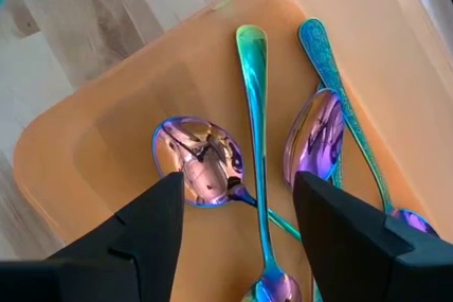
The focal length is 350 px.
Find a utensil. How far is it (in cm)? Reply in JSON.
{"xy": [197, 149], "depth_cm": 16.6}
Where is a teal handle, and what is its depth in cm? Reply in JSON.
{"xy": [314, 41], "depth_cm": 21.6}
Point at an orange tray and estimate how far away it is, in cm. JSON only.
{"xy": [84, 160], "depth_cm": 18.0}
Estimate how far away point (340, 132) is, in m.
0.207
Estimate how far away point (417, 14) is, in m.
0.253
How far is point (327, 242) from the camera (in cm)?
8.4
